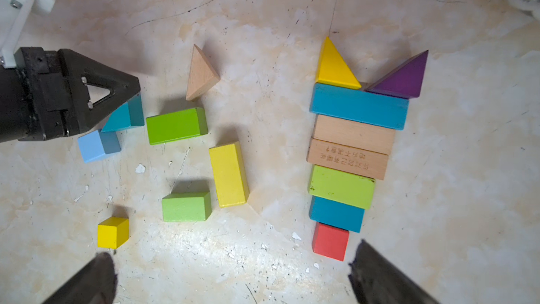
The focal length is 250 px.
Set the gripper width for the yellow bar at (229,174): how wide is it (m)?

0.034 meters.

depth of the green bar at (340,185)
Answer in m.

0.254 meters.

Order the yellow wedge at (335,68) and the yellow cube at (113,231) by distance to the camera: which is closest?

The yellow wedge.

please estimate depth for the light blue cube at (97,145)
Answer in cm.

28.7 centimeters.

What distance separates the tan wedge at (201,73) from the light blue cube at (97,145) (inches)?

5.7 inches.

